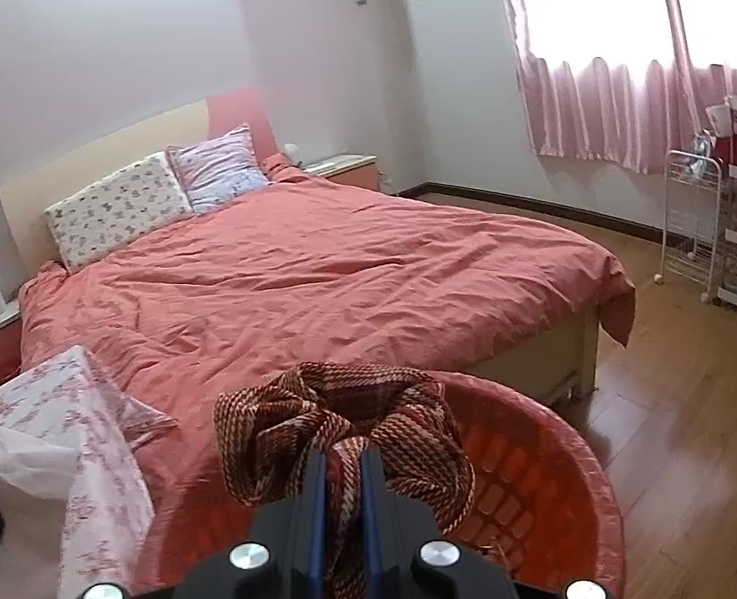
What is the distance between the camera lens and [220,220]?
1.978 meters

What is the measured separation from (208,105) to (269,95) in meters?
0.406

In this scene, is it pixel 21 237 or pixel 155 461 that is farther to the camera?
pixel 21 237

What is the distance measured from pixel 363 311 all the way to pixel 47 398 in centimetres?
65.0

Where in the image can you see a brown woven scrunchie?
(348, 419)

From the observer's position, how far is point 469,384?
325 millimetres

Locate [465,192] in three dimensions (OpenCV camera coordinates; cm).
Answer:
(66.3, -73.3, 313.7)

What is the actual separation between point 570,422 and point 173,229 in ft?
5.889

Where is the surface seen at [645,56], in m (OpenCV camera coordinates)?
(1.268, -1.147, 1.695)

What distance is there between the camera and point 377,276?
1128 mm

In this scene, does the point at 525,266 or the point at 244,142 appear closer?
the point at 525,266

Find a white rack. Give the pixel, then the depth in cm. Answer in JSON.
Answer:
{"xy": [694, 226], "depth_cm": 182.7}

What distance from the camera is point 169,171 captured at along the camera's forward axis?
7.131ft

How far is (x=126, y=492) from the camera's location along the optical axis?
0.321 meters

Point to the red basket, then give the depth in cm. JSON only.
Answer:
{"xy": [571, 488], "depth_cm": 24.7}

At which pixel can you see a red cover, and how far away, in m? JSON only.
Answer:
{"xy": [317, 280], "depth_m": 1.191}

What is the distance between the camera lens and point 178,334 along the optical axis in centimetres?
108.5

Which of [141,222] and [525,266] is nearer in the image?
[525,266]

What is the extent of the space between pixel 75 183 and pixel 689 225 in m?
2.984

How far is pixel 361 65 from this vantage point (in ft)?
9.416

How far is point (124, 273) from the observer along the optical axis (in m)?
1.662
